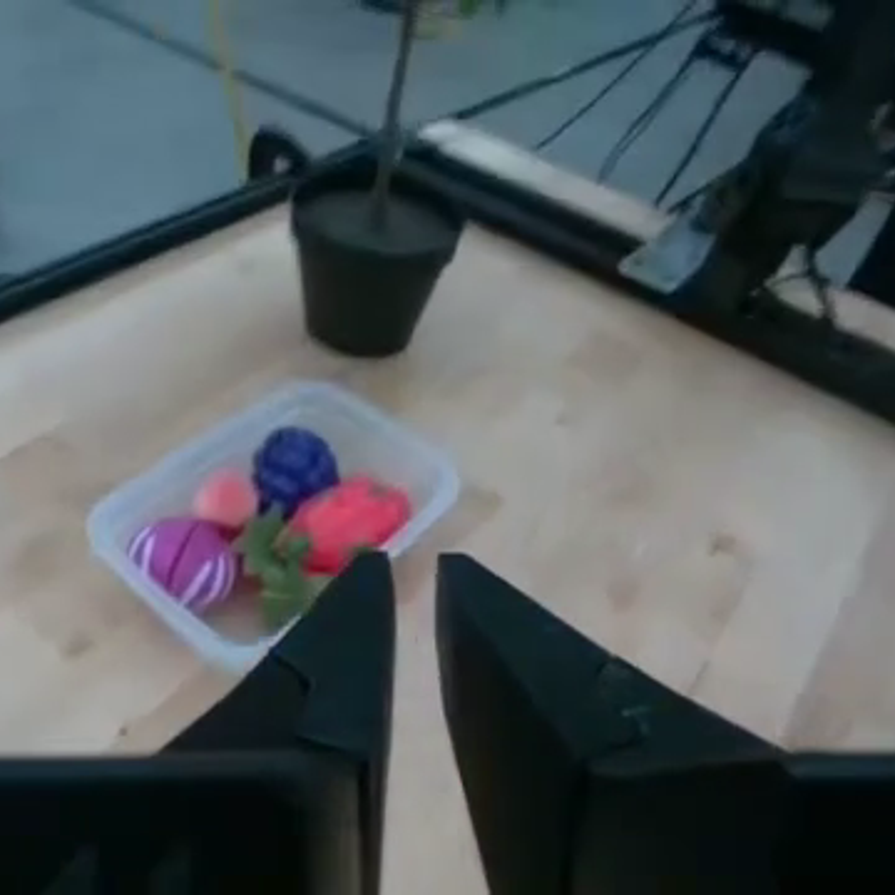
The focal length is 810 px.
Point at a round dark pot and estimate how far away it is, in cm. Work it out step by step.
Location: (374, 264)
Edges: (293, 231), (432, 293)
Size in pixels = √((432 − 293)² + (293 − 231)²) = 152 px
Physical size ≈ 10.2 cm
Distance from the camera = focal length × physical size ÷ size in pixels = 810 × 10.2 ÷ 152 = 54.4 cm
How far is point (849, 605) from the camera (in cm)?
47.3
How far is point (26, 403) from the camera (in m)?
0.511
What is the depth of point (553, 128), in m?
3.144
